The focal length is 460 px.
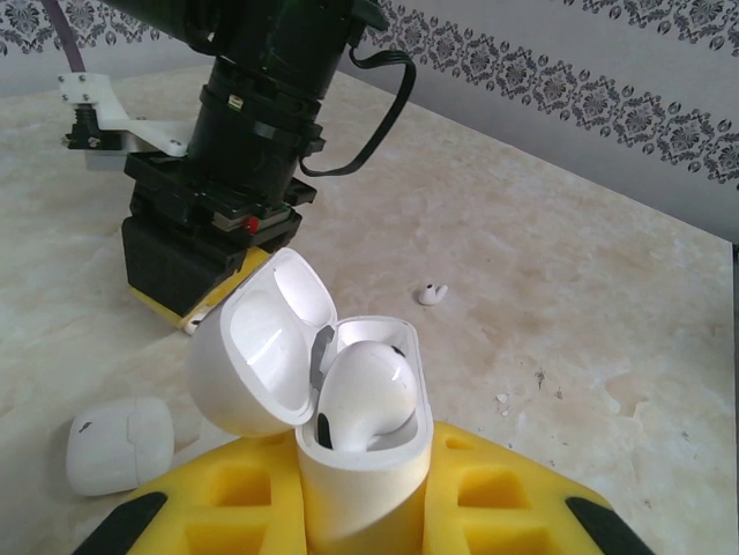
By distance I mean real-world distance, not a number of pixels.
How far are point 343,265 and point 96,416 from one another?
0.204 metres

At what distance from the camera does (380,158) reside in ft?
1.719

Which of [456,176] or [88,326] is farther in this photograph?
[456,176]

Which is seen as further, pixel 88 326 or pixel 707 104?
pixel 707 104

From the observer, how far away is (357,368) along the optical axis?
6.8 cm

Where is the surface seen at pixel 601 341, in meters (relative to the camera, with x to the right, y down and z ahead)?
(0.189, 0.048, 0.357)

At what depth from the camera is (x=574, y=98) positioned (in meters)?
0.631

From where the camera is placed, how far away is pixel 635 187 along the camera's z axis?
636 millimetres

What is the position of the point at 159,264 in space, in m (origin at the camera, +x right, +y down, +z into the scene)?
(-0.105, -0.009, 0.234)

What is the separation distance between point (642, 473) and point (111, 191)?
1.450 ft

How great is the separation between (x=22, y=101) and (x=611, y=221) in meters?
0.653

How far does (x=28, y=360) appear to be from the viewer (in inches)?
9.91

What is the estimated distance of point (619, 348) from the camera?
0.356 meters

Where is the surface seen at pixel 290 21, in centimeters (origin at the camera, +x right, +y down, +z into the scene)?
(-3.2, -11.5, 19.9)

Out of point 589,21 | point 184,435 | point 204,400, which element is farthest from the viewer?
point 589,21

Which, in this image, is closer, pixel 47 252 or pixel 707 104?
pixel 47 252

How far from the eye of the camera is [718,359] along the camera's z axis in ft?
1.213

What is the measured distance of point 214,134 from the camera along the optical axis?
0.735ft

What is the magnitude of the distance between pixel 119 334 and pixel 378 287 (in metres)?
0.181

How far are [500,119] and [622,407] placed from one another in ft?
1.697

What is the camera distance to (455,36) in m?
0.684

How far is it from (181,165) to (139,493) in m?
0.204

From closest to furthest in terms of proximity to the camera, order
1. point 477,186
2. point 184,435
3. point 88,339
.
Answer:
1. point 184,435
2. point 88,339
3. point 477,186
